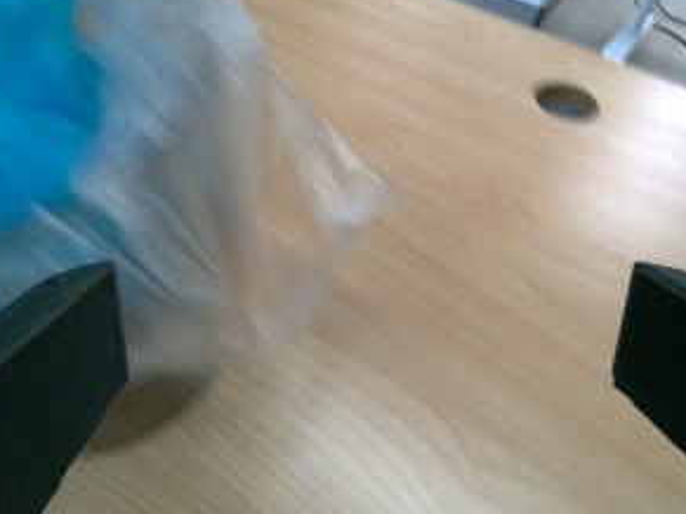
> Distance of pixel 298,248 from the lens? Report lengths in mm.
301 mm.
> Is pixel 515,482 farther from the camera than pixel 309,182, or is it the other way around?
Pixel 309,182.
> Find the depth of pixel 208,366. Report lengths in mm.
254 mm.
> Length of the straight line joining pixel 253,484 and pixel 302,503? Report lengths in mm.
23 mm.
> For this image, determine the depth of pixel 253,484. Report lengths in mm.
224 mm.
> Estimate how far from the lens pixel 482,416 is. Report lengths in mm.
250 mm.
